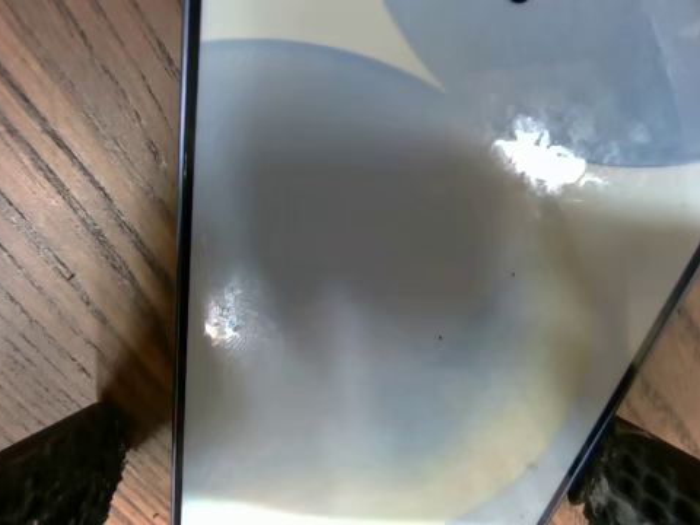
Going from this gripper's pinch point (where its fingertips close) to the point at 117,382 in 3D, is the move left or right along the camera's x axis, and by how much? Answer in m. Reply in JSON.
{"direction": "left", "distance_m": 0.044}

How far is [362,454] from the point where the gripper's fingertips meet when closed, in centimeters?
0.7

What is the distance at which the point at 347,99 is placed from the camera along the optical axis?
6.8cm

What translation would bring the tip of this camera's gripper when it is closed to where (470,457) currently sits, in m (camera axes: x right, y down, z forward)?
(0.025, 0.006, 0.002)

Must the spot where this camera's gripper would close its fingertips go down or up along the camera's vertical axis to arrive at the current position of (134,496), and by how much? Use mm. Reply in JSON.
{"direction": "down", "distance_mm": 19}

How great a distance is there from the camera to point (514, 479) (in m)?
0.10

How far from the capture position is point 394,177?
0.238ft

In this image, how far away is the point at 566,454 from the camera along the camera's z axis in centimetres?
9.7

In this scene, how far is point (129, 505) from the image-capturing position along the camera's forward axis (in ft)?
0.35

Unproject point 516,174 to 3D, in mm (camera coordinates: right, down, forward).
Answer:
(26, -14, 72)

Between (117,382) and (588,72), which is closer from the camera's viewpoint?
(588,72)

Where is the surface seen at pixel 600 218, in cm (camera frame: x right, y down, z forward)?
(4.0, -0.7, 7.5)

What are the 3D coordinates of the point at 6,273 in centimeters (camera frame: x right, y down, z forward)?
(-5.9, 0.2, 8.1)

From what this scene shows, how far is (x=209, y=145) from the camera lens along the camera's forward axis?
0.07m

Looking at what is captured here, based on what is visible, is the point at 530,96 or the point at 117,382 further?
the point at 117,382

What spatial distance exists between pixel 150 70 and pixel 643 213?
0.08 meters

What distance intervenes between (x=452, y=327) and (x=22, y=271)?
2.94 inches

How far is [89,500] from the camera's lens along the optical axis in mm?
86

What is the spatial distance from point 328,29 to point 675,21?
1.84 inches

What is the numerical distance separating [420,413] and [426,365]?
12 mm

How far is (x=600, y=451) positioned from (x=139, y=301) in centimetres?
8.9

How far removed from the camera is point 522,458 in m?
0.10

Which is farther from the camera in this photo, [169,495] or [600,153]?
[169,495]

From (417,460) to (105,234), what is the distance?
74 mm

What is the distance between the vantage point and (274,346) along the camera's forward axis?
86 mm
